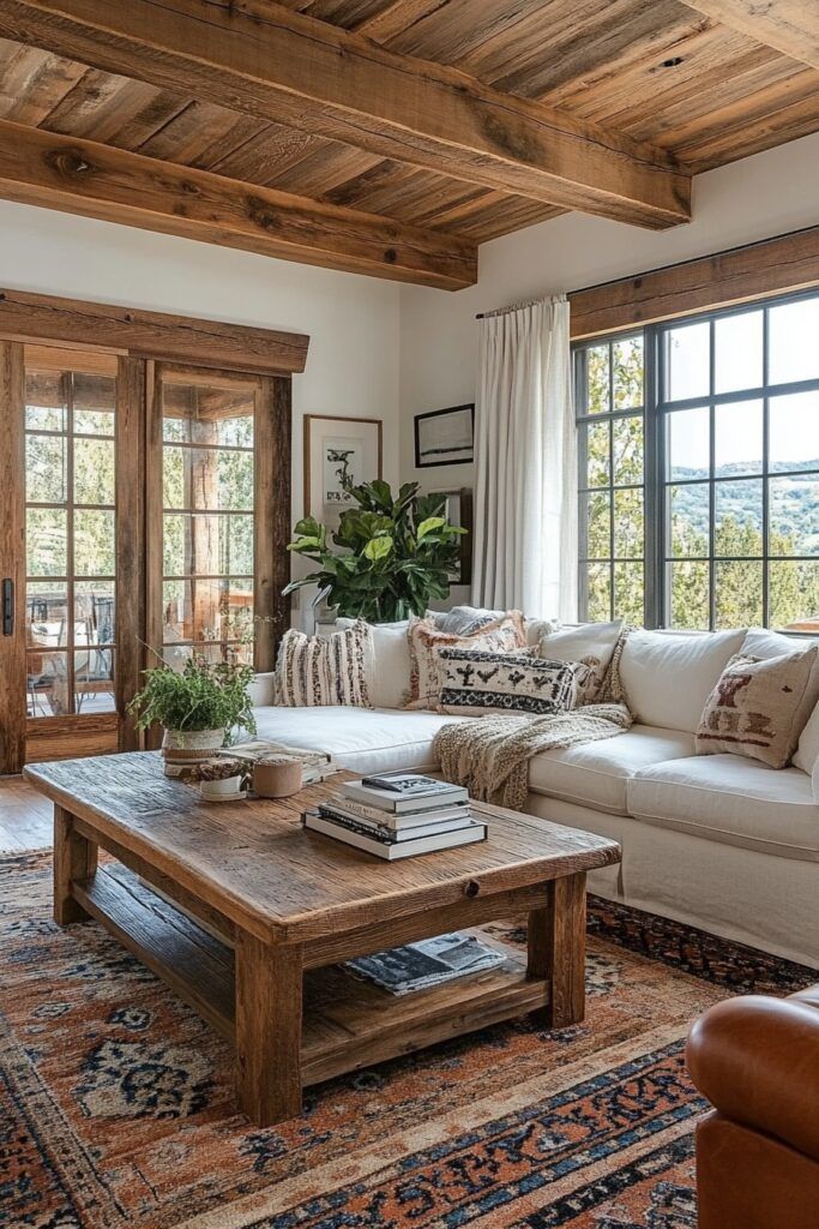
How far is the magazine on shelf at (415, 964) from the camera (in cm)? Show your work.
Opposite edges: (344, 966), (506, 955)
Physical span ≈ 38.5 cm
Span in the image = √((506 − 344)² + (966 − 955)²) = 162 px
Focal length ≈ 1000 px
Depth = focal length × physical span / span in the image = 1000 × 38.5 / 162 = 237.7 cm
